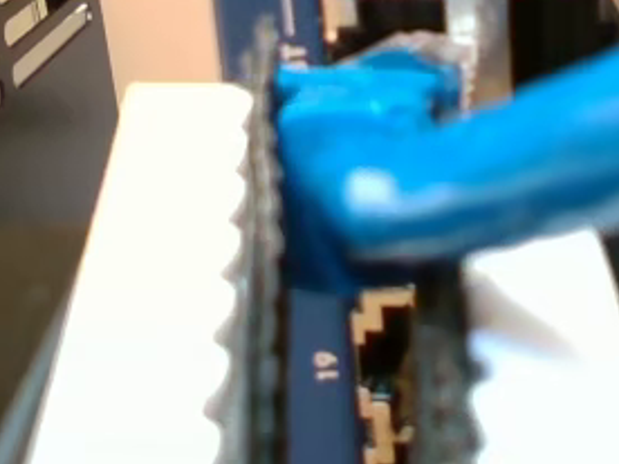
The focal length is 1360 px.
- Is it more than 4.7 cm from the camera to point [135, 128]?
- yes
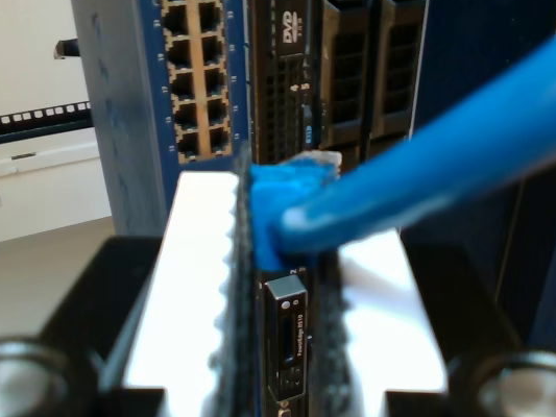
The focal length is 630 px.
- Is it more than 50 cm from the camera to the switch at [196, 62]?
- no
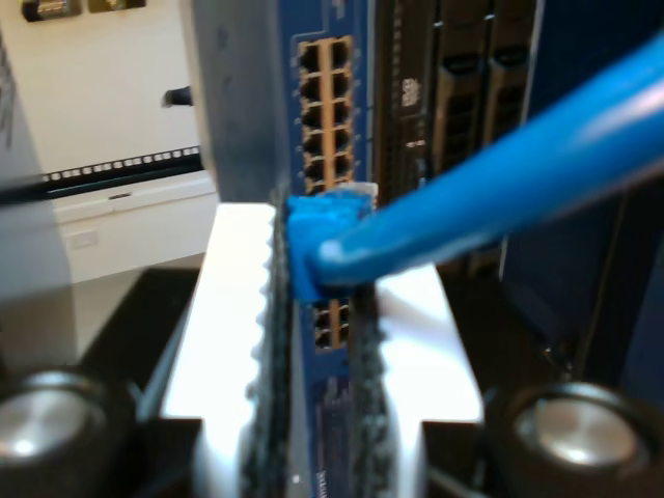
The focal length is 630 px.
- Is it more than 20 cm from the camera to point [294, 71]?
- yes
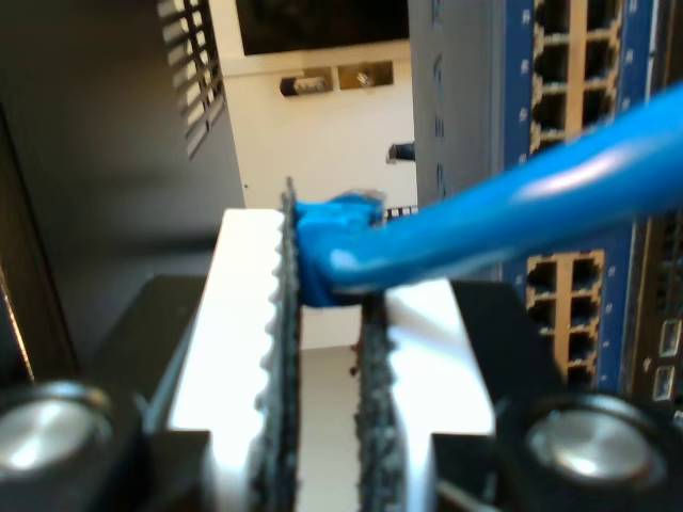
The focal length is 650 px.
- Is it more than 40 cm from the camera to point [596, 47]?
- no
